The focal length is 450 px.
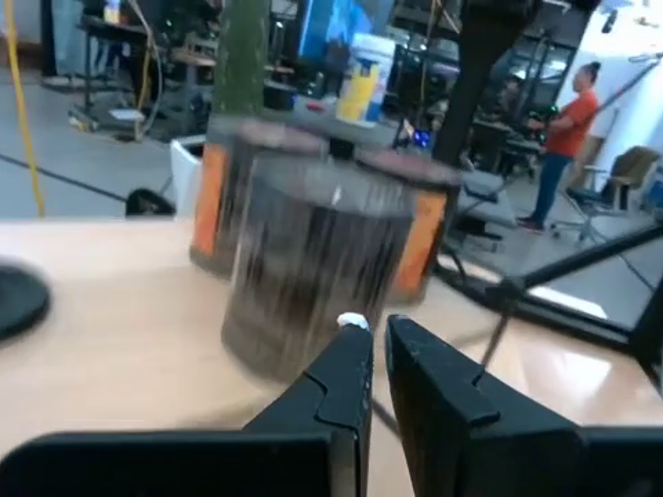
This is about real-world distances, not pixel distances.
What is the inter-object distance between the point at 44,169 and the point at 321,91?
266.6 centimetres

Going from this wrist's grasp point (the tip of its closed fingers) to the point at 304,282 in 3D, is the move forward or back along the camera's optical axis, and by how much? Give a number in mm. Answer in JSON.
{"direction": "forward", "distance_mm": 76}

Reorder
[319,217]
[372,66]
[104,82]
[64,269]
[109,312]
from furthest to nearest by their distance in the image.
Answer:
[104,82] → [372,66] → [64,269] → [109,312] → [319,217]

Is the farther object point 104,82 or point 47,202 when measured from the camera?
point 104,82

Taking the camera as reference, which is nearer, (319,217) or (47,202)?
(319,217)

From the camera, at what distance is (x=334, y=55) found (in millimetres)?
1100

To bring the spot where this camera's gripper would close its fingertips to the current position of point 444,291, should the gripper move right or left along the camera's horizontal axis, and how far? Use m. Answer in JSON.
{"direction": "right", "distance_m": 0.075}

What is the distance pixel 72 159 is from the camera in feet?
10.858

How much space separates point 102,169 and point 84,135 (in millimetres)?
934

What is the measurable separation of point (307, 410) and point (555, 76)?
477.2 cm

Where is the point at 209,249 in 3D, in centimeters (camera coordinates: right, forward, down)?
(-7.6, 27.7, 0.0)

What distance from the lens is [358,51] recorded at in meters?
1.089

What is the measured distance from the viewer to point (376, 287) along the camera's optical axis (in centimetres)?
19.8

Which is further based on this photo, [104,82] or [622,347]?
[104,82]

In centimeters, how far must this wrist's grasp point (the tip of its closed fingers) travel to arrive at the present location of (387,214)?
8.3

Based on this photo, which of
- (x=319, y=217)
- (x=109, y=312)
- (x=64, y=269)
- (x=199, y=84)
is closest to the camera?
(x=319, y=217)

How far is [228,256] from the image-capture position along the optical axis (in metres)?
0.271

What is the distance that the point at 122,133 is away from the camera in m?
4.083

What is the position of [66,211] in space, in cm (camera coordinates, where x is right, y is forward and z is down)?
(-152.8, 257.6, -21.1)

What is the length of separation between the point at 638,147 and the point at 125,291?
5.000 meters

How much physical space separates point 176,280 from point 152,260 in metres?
0.028

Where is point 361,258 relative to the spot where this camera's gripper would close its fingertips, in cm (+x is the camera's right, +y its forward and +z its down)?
(0.2, 7.7, -1.6)

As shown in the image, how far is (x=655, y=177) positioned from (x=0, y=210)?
5.306 meters

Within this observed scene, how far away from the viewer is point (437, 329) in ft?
0.937

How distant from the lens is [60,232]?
282 mm

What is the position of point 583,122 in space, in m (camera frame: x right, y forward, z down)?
(2.201, 3.876, -1.103)

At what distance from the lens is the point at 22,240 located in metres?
0.262
